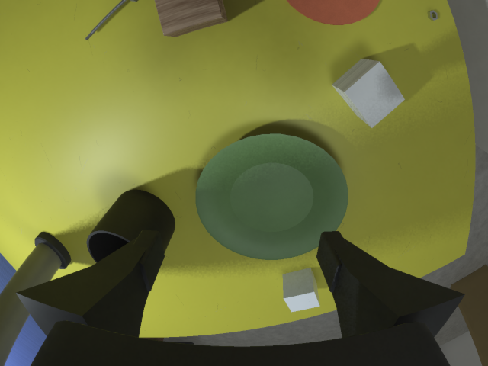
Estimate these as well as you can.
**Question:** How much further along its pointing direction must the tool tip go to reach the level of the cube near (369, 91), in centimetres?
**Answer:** 8.1 cm

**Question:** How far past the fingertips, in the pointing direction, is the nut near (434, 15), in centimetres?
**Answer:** 9.6 cm

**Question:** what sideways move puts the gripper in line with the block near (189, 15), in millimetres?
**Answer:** Left 39 mm

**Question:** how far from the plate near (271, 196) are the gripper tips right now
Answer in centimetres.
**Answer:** 15.2 cm

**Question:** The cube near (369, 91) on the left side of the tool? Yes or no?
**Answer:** No

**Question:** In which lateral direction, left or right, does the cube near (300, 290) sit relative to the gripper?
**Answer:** Right

